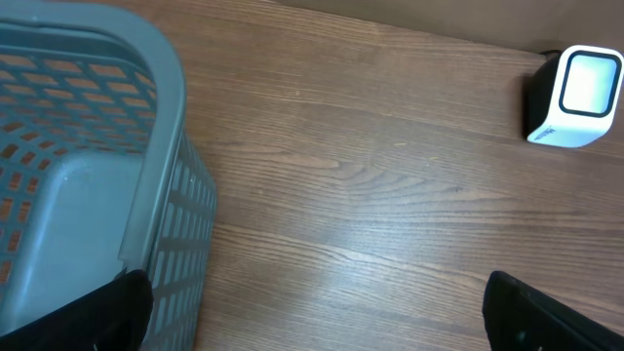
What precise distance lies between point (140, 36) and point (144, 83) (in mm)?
73

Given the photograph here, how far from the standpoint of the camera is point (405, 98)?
503mm

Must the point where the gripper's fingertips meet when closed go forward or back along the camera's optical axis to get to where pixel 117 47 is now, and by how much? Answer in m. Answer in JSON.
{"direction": "forward", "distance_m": 0.113}

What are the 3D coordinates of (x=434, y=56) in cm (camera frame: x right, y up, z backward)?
(19.9, 20.0, -52.2)

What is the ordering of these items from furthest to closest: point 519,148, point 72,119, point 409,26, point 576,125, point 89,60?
point 409,26
point 519,148
point 576,125
point 72,119
point 89,60

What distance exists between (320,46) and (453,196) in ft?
1.04

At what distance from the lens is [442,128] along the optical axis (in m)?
0.49

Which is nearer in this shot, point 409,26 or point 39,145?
point 39,145

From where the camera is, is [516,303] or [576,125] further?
[576,125]

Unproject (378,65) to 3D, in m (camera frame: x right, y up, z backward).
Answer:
(0.105, 0.181, -0.515)

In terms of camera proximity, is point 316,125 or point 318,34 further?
point 318,34

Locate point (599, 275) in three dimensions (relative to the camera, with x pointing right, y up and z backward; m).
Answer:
(0.404, -0.140, -0.444)

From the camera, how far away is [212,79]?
504 mm

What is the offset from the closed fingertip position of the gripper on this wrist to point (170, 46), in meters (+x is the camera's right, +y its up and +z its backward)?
(-0.086, 0.113, -0.095)

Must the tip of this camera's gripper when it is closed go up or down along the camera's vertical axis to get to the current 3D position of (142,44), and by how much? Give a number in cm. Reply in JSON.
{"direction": "up", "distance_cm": 11.4}

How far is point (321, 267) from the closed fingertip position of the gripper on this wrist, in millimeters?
355

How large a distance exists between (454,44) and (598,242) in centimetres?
37.1

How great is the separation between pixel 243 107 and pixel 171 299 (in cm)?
30.8

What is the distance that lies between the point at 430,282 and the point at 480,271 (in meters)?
0.07

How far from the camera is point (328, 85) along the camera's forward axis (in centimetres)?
50.5

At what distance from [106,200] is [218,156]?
0.17 m

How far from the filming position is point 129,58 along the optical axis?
21.6 cm

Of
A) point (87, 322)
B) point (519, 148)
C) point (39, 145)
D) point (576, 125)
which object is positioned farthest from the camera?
point (519, 148)

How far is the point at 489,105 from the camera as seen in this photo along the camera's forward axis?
1.650ft

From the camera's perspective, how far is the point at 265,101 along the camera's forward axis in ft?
1.63

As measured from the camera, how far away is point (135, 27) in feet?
0.64

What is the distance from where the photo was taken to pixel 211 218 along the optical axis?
40.6 centimetres
